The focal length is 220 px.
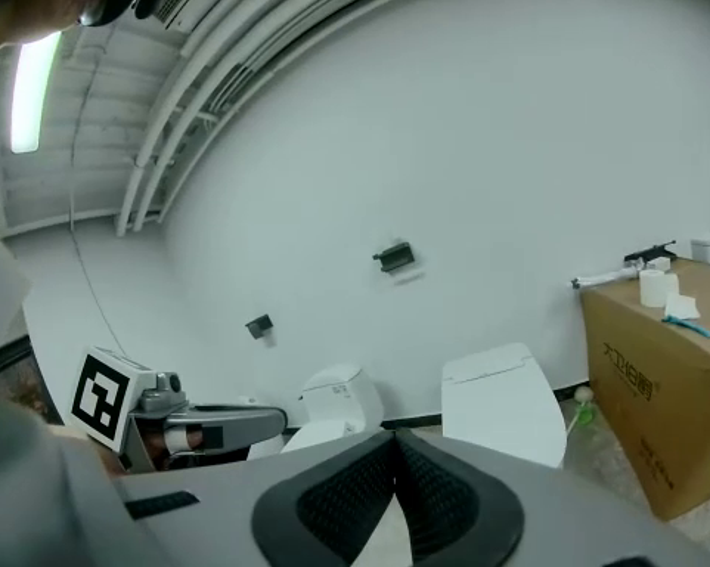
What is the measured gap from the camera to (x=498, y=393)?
592 millimetres

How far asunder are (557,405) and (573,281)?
1.863 ft

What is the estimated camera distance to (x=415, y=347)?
44.87 inches

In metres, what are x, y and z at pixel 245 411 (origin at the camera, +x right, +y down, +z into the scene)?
(-0.105, 0.112, 0.180)

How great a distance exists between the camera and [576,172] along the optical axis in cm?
65.9

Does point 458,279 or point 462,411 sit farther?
point 458,279

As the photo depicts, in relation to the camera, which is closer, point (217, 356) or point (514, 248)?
point (514, 248)

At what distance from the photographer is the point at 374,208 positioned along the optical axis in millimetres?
1109

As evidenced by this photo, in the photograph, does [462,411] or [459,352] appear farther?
[459,352]

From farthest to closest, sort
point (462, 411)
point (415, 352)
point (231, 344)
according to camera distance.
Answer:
point (231, 344) > point (415, 352) > point (462, 411)

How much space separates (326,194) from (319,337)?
851 mm

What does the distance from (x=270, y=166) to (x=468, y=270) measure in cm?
129.9

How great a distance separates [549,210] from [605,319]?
52.2 centimetres

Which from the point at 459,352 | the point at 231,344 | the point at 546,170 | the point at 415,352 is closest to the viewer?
the point at 546,170

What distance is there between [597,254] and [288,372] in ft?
6.72

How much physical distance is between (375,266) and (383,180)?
426 millimetres

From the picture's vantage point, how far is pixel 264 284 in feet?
5.05

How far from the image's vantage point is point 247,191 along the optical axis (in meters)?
1.46

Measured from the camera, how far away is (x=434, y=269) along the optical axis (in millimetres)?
1027

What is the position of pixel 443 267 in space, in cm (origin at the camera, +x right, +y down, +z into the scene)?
(41.5, -8.2, 100.9)

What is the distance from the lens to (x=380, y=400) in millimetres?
1102

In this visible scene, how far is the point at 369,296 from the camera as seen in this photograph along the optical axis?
1.21 metres

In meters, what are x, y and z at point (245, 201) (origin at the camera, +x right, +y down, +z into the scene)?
(-0.744, -0.563, 1.485)
